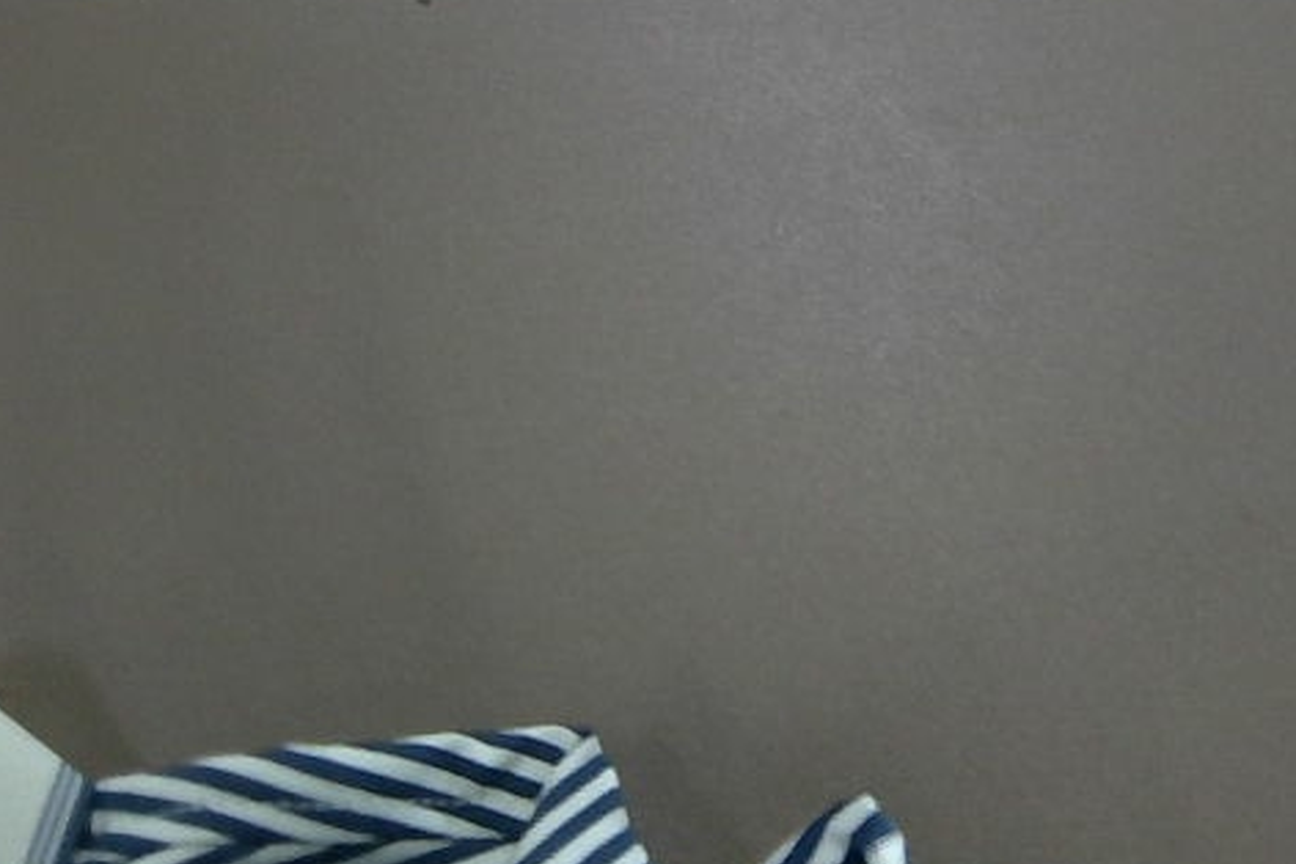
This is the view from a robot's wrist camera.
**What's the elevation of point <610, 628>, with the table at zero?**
Its height is 0.0 cm.

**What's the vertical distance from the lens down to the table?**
It's 22.4 cm up.

